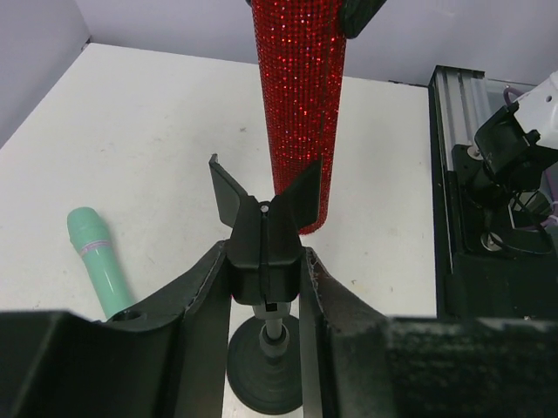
Query: Check whether the microphone seen at <88, 230> lies right of the TCP. Answer yes or no.
Result: No.
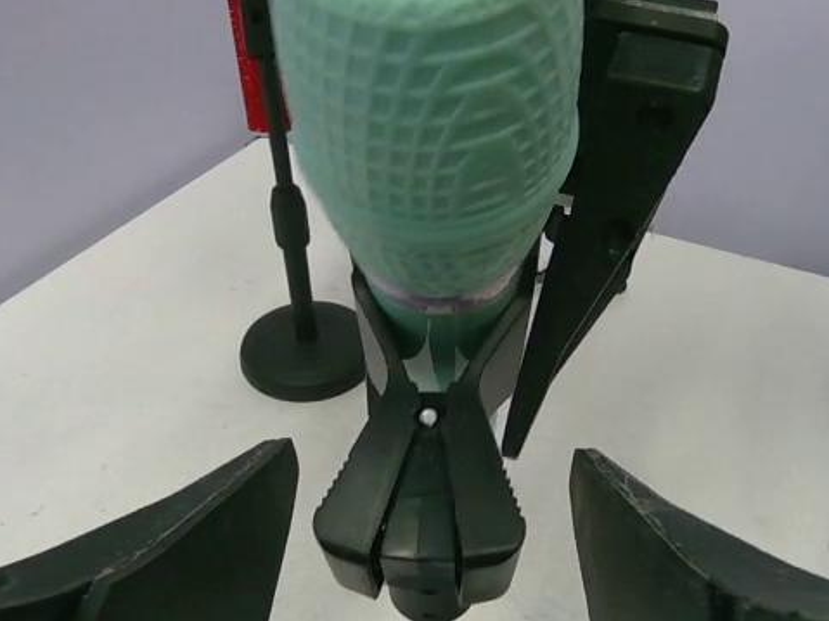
Query: Check whether the stand seen at <303, 352> lies right of the TCP. Answer yes or no.
Result: No.
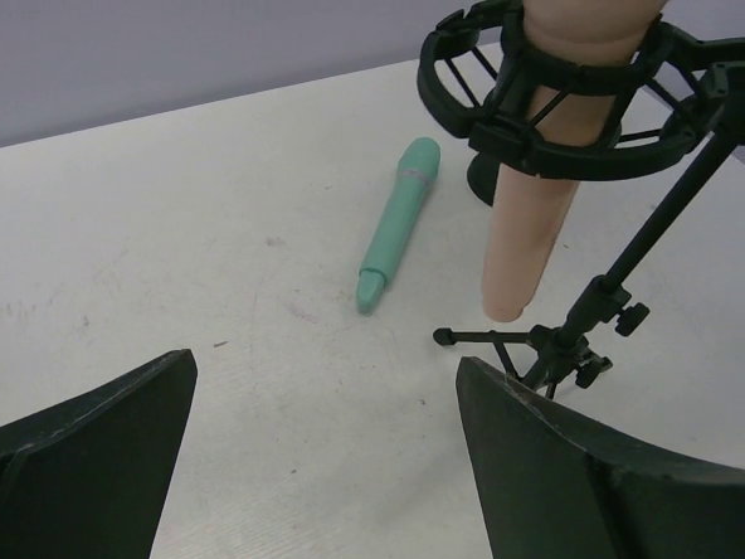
Query: Check whether the mint-green microphone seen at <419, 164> lies right of the TCP. Answer yes or no.
Result: Yes.
